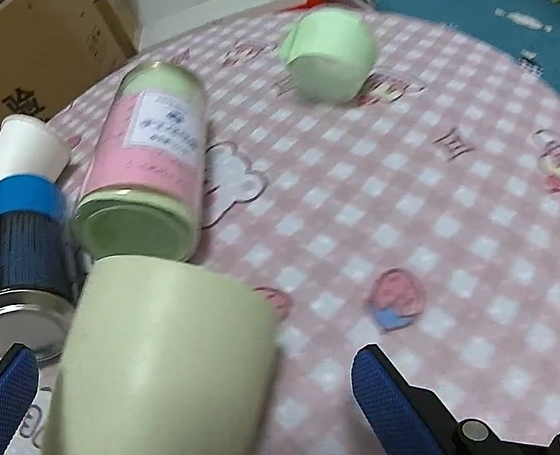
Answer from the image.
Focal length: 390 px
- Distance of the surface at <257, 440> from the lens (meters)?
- 0.151 m from the camera.
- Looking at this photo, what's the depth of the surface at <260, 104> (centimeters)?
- 29.8 cm, roughly.
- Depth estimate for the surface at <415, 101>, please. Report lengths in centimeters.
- Close to 26.0 cm.
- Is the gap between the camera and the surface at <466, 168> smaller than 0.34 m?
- Yes.
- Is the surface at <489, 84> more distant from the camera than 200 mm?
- Yes.
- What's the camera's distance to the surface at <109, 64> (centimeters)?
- I'd estimate 99.3 cm.
